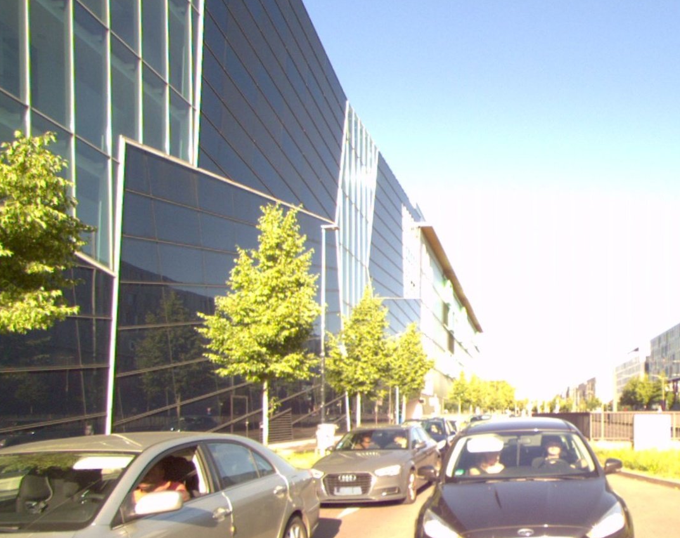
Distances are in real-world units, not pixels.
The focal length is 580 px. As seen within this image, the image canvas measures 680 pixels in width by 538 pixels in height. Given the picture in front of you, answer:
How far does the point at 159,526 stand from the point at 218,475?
1.34 m

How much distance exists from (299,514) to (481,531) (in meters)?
2.40

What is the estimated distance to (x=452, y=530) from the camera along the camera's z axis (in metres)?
3.98

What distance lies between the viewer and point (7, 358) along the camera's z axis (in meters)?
16.1

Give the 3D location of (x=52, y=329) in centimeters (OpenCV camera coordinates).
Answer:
(-353, 92, 908)

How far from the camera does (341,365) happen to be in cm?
2701

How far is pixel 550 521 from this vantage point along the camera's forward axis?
3897 mm

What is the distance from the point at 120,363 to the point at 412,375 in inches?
798

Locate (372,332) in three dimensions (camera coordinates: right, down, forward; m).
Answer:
(1.58, 2.78, 26.95)

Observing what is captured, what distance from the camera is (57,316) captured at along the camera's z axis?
9.74m

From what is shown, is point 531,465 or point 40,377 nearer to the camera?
point 531,465

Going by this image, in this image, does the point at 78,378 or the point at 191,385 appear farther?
the point at 191,385

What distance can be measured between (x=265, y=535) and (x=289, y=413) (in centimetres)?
2619

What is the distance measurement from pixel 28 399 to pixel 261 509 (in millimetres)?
13104

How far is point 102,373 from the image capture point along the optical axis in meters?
18.7

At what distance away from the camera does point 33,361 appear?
1676 centimetres

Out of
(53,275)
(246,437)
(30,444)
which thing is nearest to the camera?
(53,275)

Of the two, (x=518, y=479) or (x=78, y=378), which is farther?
(x=78, y=378)

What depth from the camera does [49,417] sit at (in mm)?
16829

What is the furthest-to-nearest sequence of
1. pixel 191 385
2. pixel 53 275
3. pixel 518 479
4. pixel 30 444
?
1. pixel 191 385
2. pixel 30 444
3. pixel 53 275
4. pixel 518 479

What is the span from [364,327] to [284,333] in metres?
11.2

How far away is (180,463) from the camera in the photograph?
4.60 metres

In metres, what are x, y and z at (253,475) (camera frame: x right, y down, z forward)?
(-0.77, 1.86, 5.48)
